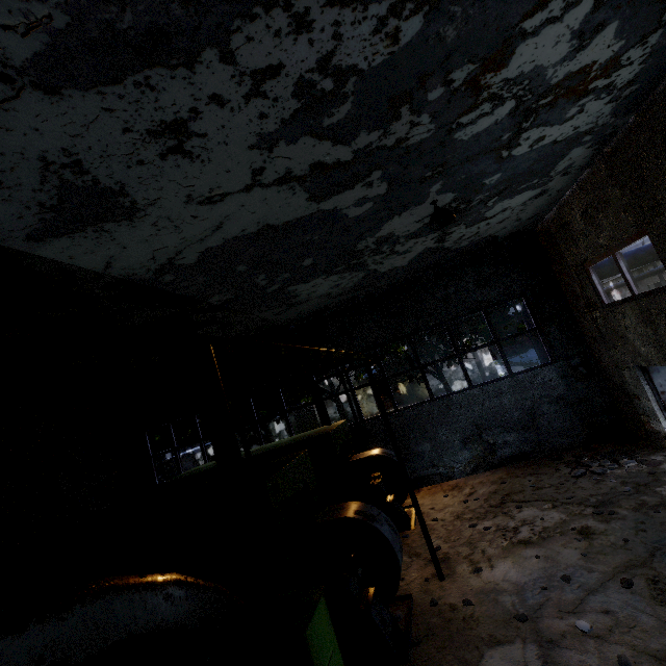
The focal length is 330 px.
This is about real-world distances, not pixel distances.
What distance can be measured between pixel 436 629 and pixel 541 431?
7.38 meters

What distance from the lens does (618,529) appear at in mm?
6121

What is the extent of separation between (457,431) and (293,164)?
9.92m

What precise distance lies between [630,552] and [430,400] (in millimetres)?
6316

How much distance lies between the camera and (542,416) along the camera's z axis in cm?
1053

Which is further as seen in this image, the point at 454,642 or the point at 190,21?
the point at 454,642

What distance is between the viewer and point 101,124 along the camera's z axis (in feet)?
9.73

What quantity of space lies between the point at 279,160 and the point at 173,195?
1.37m

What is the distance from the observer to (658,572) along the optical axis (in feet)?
16.2

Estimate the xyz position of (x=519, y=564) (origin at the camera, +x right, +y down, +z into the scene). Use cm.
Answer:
(341, 422, 607)

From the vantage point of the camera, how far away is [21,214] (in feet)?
11.9

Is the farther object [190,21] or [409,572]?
[409,572]

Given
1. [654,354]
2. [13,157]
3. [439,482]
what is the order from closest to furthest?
[13,157] < [654,354] < [439,482]

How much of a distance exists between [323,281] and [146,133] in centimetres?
611

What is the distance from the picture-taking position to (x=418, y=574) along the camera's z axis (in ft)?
22.1

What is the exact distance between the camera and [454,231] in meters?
8.66

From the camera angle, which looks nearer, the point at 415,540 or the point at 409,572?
the point at 409,572

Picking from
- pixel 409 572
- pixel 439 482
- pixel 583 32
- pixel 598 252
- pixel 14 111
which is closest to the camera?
pixel 14 111

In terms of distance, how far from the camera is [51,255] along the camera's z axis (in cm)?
444

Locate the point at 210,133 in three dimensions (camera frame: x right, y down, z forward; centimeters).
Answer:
(-126, -205, 343)

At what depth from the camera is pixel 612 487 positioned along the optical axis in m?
7.52

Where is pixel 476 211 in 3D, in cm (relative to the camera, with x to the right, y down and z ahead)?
(337, -285, 784)

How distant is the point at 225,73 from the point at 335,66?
1.03 m
